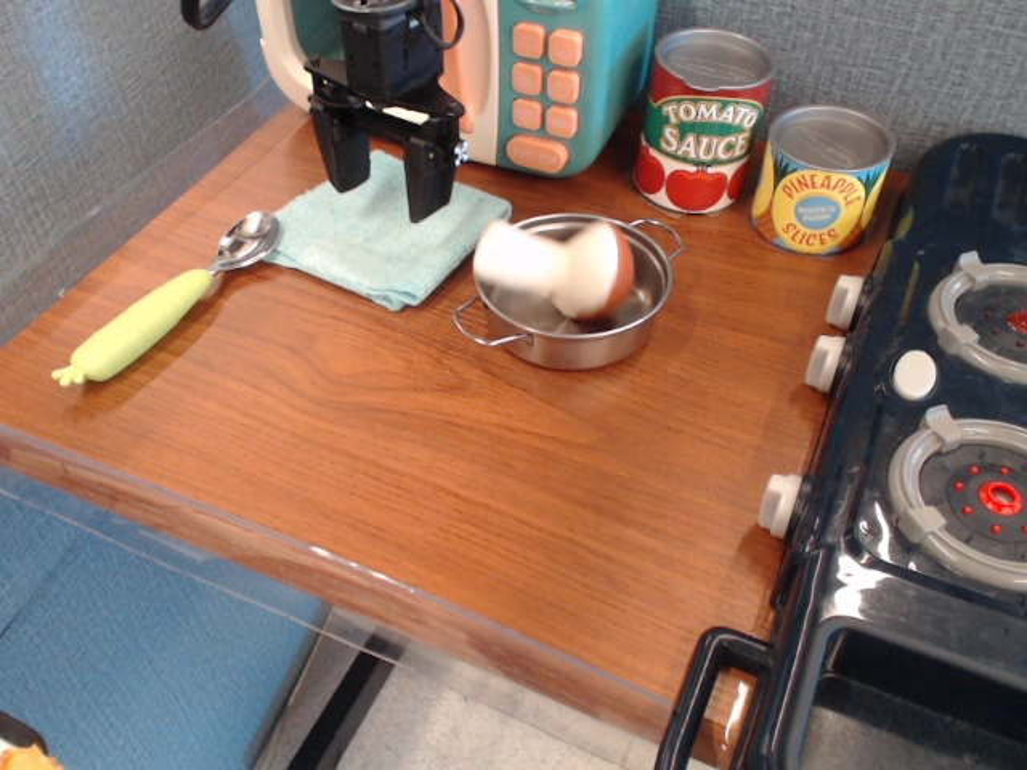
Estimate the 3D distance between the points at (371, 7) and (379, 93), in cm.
4.4
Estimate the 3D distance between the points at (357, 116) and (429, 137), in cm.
5.4
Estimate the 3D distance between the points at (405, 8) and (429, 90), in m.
0.043
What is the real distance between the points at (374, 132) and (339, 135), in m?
0.025
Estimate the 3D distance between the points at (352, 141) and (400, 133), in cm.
4.7
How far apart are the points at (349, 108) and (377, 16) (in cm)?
7.1
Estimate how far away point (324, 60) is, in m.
0.519
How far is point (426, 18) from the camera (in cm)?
48.2
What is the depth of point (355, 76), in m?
0.488
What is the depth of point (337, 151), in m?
0.529
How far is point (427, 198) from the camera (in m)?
0.502
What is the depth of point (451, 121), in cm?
47.7
